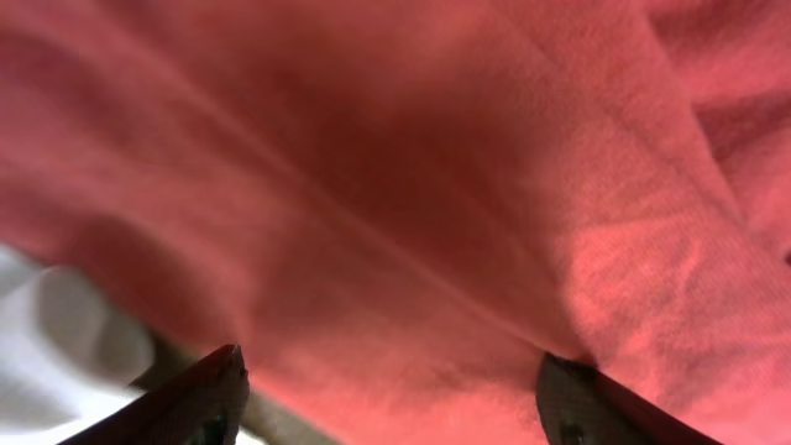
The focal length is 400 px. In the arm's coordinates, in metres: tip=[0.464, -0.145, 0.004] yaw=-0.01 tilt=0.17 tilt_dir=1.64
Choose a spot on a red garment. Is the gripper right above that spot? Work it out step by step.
Red garment: at (402, 190)
Where the gripper would land: (391, 357)
Error right in the picture: about 0.003 m
Error up in the picture: about 0.043 m
Picture right, in the arm's axes = (cos(yaw), sin(yaw)) = (cos(-0.01), sin(-0.01)) = (1.000, -0.010)
Picture up, in the arm's axes = (-sin(yaw), cos(yaw)) = (0.010, 1.000)
Move = error right * picture right + error up * picture up = 0.003 * (1.000, -0.010) + 0.043 * (0.010, 1.000) = (0.003, 0.043) m
Goal = tip + move = (0.464, -0.145) + (0.003, 0.043) = (0.467, -0.102) m
Length of the move = sqrt(0.003^2 + 0.043^2) = 0.043 m
Lined up (within 0.02 m)? 0.043 >= 0.02, so no
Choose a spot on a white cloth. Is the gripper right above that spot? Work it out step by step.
White cloth: at (76, 346)
Where the gripper would land: (391, 357)
Error right in the picture: about -0.070 m
Error up in the picture: about 0.008 m
Picture right, in the arm's axes = (cos(yaw), sin(yaw)) = (cos(-0.01), sin(-0.01)) = (1.000, -0.010)
Picture up, in the arm's axes = (-sin(yaw), cos(yaw)) = (0.010, 1.000)
Move = error right * picture right + error up * picture up = -0.070 * (1.000, -0.010) + 0.008 * (0.010, 1.000) = (-0.070, 0.009) m
Goal = tip + move = (0.464, -0.145) + (-0.070, 0.009) = (0.394, -0.136) m
Length of the move = sqrt((-0.070)^2 + 0.009^2) = 0.071 m
Lined up (within 0.02 m)? 0.071 >= 0.02, so no
